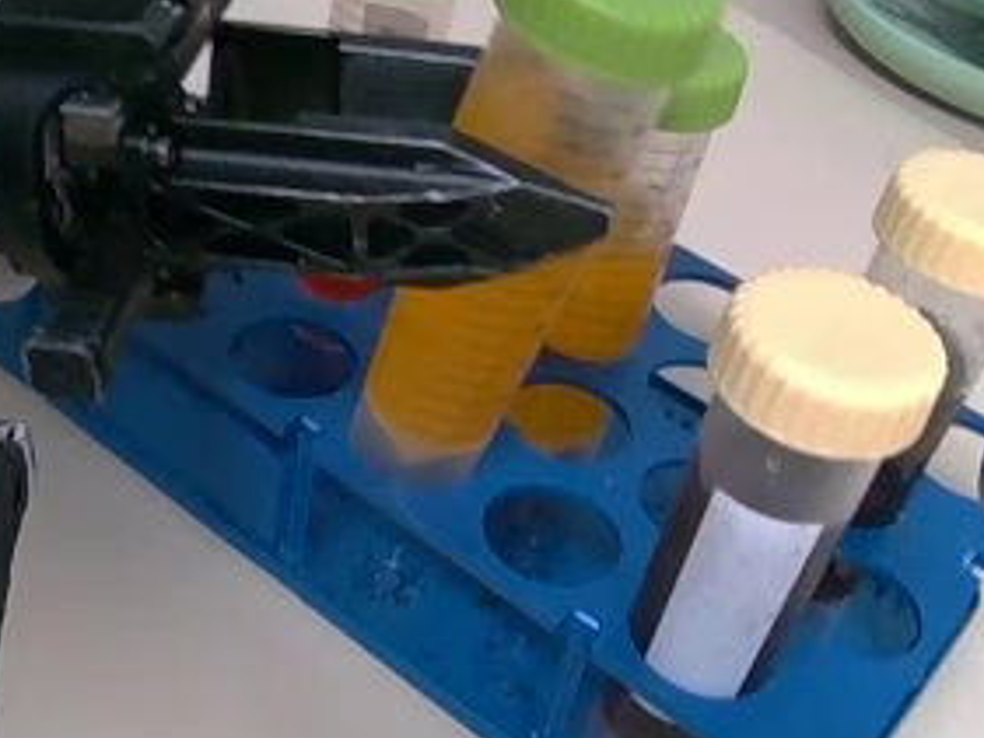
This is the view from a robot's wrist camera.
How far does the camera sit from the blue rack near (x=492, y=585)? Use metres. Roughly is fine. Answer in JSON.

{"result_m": 0.26}

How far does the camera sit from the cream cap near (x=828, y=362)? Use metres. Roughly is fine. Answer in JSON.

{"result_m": 0.20}

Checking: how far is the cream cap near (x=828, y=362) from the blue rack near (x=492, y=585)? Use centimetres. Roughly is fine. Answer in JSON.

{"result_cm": 9}

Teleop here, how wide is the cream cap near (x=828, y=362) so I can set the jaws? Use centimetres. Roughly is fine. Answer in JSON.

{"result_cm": 3}

